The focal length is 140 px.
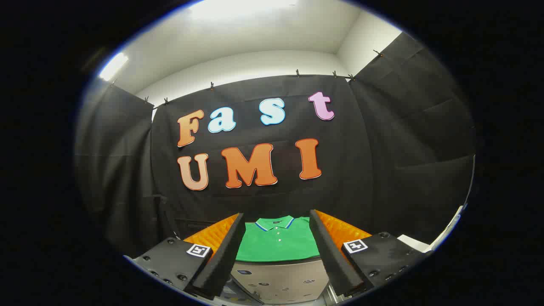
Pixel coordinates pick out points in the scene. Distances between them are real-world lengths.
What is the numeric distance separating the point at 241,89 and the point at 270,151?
0.709m

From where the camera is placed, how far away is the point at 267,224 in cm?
52.8

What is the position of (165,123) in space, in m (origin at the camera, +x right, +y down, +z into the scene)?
(-1.095, -0.361, 0.984)

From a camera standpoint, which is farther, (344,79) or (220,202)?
(344,79)

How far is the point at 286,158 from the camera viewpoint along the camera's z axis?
96.6 centimetres

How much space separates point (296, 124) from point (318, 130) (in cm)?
17.8

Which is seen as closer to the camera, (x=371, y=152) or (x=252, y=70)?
(x=371, y=152)

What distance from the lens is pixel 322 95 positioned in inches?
41.52

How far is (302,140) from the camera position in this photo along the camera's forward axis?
3.229 feet

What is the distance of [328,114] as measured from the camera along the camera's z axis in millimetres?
1024

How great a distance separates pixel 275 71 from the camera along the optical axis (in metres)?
1.181

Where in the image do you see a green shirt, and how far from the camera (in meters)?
[277, 240], 0.410 meters

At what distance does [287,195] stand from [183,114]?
1.232m

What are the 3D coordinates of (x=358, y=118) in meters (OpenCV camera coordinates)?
(0.748, -0.380, 1.026)

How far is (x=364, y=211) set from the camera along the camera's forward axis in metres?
0.919

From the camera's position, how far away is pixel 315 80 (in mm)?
1085

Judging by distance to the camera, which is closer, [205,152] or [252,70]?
[205,152]

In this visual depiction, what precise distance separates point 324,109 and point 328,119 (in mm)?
115
